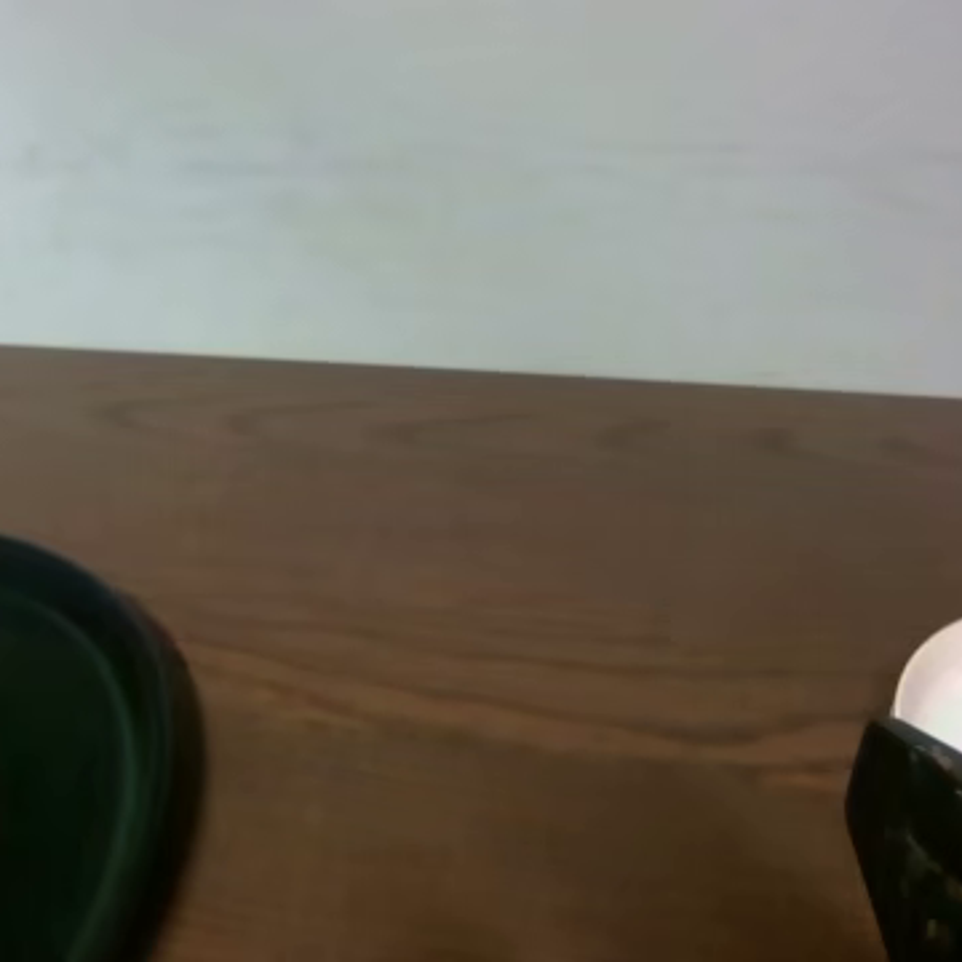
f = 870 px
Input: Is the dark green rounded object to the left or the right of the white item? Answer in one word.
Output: Left
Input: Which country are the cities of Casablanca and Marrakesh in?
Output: Casablanca and Marrakesh are both in Morocco.
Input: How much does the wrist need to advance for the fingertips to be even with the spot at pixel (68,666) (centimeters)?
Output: about 22.4 centimeters
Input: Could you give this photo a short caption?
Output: Mostly bare brown surface by a pale wall
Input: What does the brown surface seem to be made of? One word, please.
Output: Wood
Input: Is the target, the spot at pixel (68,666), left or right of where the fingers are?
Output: left
